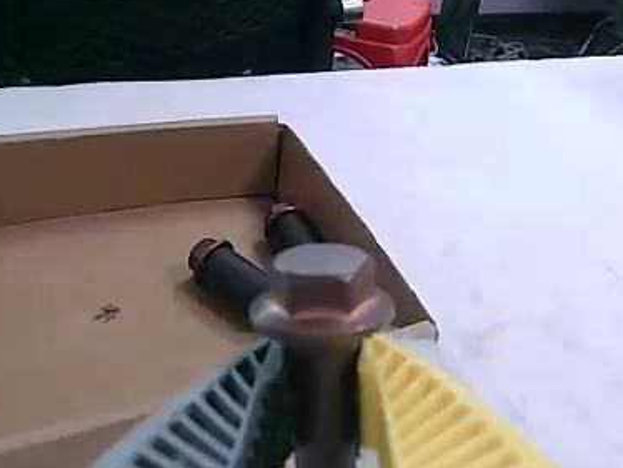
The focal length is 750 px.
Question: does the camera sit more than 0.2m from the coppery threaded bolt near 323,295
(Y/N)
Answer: N

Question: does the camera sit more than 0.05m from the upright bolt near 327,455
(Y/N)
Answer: Y

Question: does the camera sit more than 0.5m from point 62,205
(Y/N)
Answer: N

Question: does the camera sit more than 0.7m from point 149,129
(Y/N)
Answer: N

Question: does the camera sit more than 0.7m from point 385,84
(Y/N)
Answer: N

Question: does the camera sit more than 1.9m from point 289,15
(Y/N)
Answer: N

